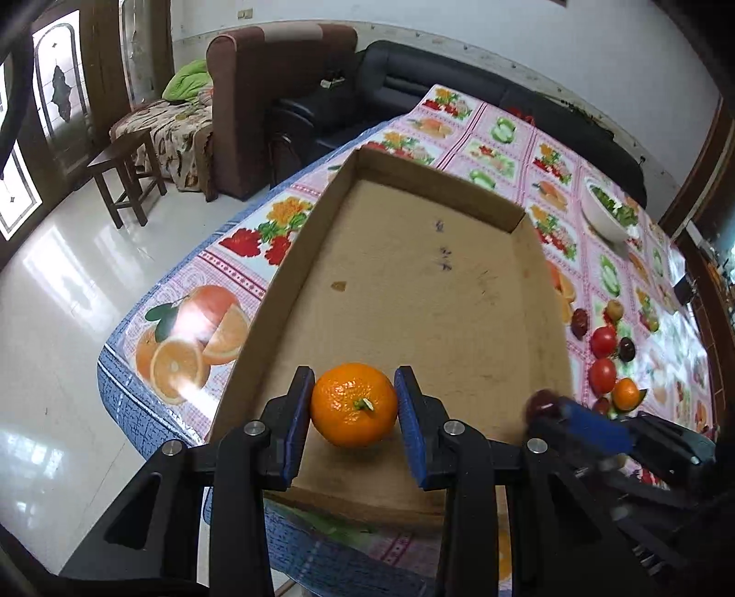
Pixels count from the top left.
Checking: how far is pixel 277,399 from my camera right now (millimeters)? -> roughly 97 mm
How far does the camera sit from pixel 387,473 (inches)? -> roughly 5 in
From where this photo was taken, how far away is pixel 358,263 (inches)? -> roughly 9 in
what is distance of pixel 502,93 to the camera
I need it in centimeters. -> roughly 100 cm
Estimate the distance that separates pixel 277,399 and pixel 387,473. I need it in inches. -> roughly 3 in
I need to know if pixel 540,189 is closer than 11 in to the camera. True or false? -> false
